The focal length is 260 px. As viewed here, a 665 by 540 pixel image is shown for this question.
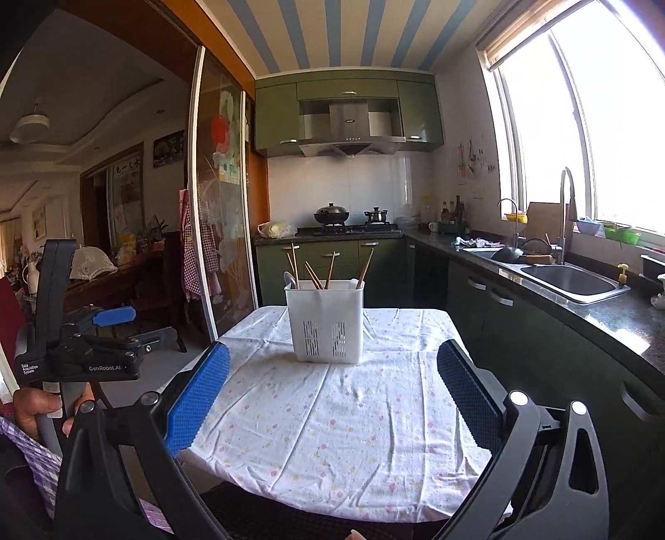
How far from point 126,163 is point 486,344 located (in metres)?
4.336

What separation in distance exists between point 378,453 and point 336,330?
9.50 inches

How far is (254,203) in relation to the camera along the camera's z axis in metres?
2.209

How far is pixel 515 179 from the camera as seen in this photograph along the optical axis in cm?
132.8

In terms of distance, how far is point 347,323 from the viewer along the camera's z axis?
459mm

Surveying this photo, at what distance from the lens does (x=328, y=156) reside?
8.012ft

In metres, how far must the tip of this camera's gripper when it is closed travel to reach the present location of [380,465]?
0.242

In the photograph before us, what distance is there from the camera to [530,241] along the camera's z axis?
1022 mm

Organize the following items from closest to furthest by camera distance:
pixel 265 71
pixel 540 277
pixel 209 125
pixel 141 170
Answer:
pixel 540 277, pixel 209 125, pixel 265 71, pixel 141 170

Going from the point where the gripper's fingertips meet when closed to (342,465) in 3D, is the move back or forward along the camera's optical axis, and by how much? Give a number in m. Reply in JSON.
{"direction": "forward", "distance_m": 0.125}

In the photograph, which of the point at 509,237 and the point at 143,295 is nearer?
the point at 509,237

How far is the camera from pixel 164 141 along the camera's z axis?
239.3cm

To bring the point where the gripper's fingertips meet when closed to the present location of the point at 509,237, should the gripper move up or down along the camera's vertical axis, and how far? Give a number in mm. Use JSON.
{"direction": "up", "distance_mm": 275}

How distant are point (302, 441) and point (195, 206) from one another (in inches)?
49.75

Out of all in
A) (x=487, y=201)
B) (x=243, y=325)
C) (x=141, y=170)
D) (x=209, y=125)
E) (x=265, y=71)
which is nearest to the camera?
(x=243, y=325)

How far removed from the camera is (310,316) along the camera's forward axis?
469 millimetres

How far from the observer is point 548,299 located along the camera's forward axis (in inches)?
18.80

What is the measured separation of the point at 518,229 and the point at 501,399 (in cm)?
156.9

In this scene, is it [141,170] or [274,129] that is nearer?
[274,129]

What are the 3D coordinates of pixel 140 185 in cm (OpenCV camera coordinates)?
(-256.9, -120.6, 260.3)

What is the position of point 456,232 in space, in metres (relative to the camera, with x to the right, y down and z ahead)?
(1.045, -0.349, 1.916)

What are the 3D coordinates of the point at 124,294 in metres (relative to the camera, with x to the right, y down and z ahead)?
(-2.076, 0.202, 1.963)

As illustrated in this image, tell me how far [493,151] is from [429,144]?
834mm

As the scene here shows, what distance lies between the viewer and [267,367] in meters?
0.483

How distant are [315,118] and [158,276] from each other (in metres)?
2.210

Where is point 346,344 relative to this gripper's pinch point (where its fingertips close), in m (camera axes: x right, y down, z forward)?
(0.028, 0.095, 0.342)
